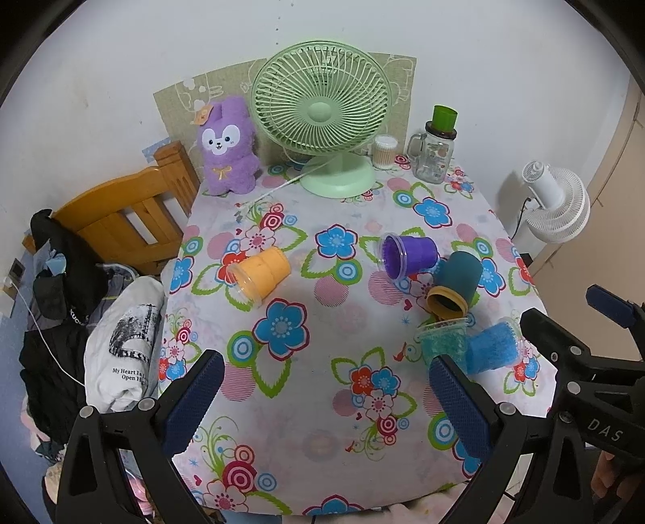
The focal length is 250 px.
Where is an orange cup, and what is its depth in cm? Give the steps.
Position in the image: (260, 273)
Endpoints: (250, 256), (274, 289)
Size in the image = sqrt((274 - 250)**2 + (289 - 256)**2) = 41 px
Actual size ~ 6.0 cm
Distance from the camera = focal length * actual size / size in the image = 250 * 6.0 / 41 = 36.6 cm
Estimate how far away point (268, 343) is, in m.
0.352
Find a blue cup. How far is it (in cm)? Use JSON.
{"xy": [494, 349], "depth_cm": 26.7}
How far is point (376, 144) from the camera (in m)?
0.510
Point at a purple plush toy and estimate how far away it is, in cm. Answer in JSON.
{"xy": [228, 149], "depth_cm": 44.2}
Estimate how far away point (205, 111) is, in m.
0.401
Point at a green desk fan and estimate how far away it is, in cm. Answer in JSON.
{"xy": [323, 121], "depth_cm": 31.5}
